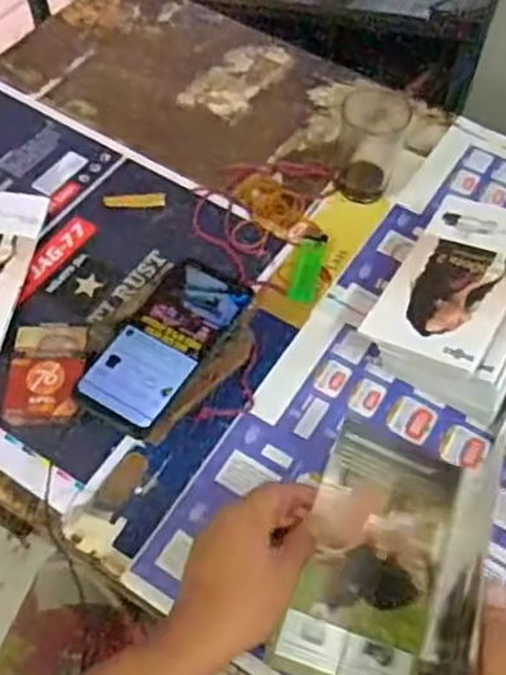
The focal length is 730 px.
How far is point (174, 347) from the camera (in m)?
0.582
